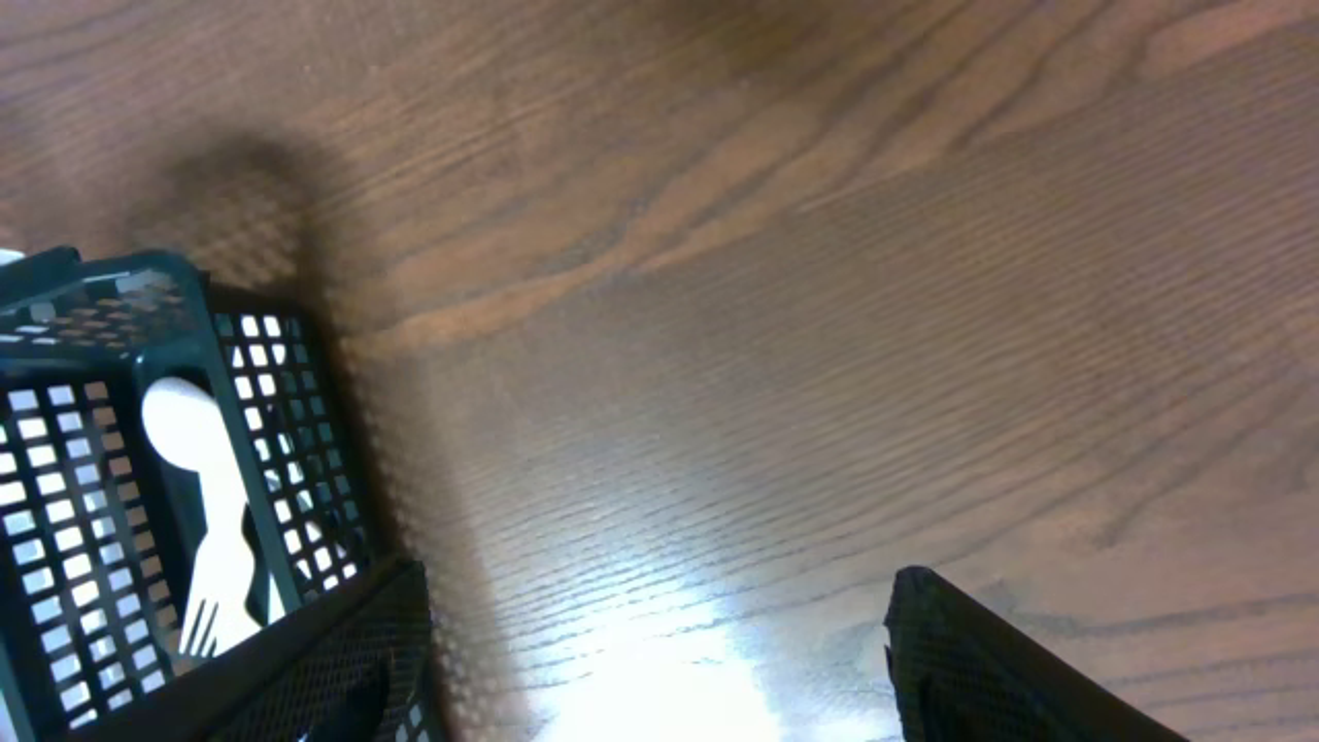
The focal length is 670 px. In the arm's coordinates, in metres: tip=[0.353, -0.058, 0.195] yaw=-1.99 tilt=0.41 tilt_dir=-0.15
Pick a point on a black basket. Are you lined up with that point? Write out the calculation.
Black basket: at (116, 322)
Spot straight below the gripper: (707, 429)
Offset right in the image ~ -0.246 m
Offset up in the image ~ 0.045 m
Image right, in the arm's axes = (cos(yaw), sin(yaw)) = (cos(-1.99), sin(-1.99)) = (-0.407, -0.913)
Image up, in the arm's axes = (-sin(yaw), cos(yaw)) = (0.913, -0.407)
Move = offset right * image right + offset up * image up = -0.246 * (-0.407, -0.913) + 0.045 * (0.913, -0.407) = (0.141, 0.206) m
New position = tip + move = (0.353, -0.058) + (0.141, 0.206) = (0.494, 0.148) m
Length of the move = sqrt(0.141**2 + 0.206**2) = 0.250 m
Lined up (within 0.02 m)? 0.250 >= 0.02, so no
